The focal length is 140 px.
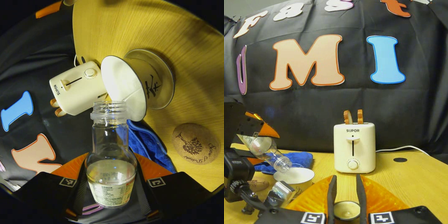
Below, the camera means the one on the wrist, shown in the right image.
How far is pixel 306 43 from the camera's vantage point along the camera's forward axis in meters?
0.655

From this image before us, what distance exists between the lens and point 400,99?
1.894 feet

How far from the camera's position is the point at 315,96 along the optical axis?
0.647 m

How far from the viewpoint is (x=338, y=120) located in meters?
0.644

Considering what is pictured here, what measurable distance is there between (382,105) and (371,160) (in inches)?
12.85

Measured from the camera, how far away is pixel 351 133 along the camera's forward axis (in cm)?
38.0

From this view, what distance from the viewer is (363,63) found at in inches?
24.25

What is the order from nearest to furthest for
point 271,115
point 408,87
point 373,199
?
1. point 373,199
2. point 408,87
3. point 271,115

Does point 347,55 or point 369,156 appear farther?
point 347,55

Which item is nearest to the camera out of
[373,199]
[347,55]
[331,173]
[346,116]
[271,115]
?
[373,199]

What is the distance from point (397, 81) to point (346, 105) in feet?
0.925

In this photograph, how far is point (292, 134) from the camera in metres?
0.693

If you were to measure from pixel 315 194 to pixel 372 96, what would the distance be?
0.575 meters

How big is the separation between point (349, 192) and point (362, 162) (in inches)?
4.68

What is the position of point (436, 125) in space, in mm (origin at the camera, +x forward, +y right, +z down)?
(523, 492, 68)

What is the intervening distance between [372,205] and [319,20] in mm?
953

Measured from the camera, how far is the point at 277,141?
2.357 ft

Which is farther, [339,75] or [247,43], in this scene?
[247,43]

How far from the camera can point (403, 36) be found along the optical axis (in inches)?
22.91

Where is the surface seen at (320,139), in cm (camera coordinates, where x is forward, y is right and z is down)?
(67.4, -8.1, 16.0)

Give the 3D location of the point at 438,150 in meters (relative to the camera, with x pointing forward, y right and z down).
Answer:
(0.523, 0.532, 0.224)

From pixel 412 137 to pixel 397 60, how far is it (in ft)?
1.473
